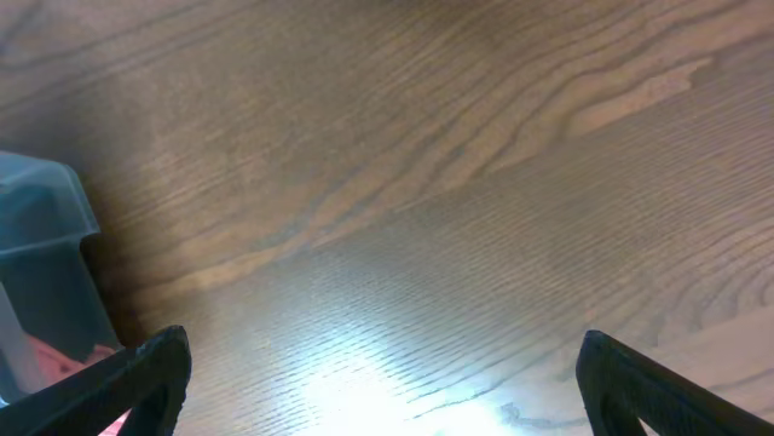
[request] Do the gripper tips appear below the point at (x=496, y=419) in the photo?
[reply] no
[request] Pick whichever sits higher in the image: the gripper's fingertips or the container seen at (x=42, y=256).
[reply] the container seen at (x=42, y=256)
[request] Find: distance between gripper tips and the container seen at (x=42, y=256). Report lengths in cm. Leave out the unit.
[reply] 30.4
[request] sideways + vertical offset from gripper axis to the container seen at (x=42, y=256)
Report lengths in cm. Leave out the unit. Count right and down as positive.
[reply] (-24.5, 7.0)
